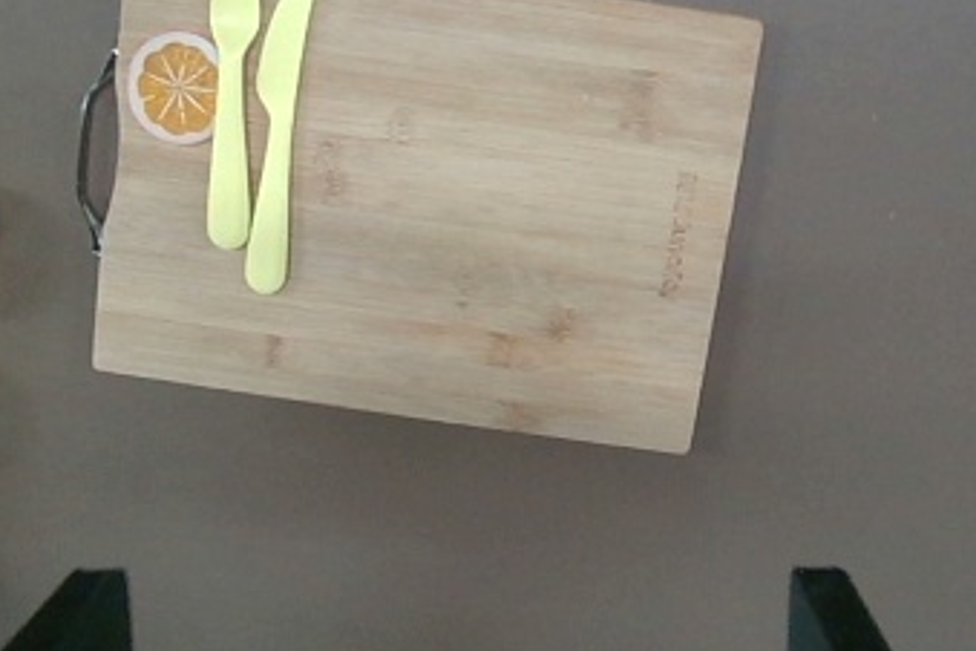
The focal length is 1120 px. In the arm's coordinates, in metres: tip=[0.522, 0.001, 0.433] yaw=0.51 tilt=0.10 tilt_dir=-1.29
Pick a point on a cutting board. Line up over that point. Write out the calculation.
Cutting board: at (519, 151)
Where the gripper would land: (530, 141)
Offset right in the picture ≈ -0.007 m
Offset up in the picture ≈ -0.006 m
Picture right, in the arm's axes = (cos(yaw), sin(yaw)) = (cos(0.51), sin(0.51)) = (0.873, 0.488)
Picture up, in the arm's axes = (-sin(yaw), cos(yaw)) = (-0.488, 0.873)
Move = offset right · picture right + offset up · picture up = -0.007 · (0.873, 0.488) + (-0.006) · (-0.488, 0.873) = (-0.003, -0.009) m
Target = tip + move = (0.522, 0.001) + (-0.003, -0.009) = (0.519, -0.008) m
Distance to move = √((-0.003)² + (-0.009)²) = 0.009 m
Lined up already (within 0.02 m)? 0.009 < 0.02, so yes
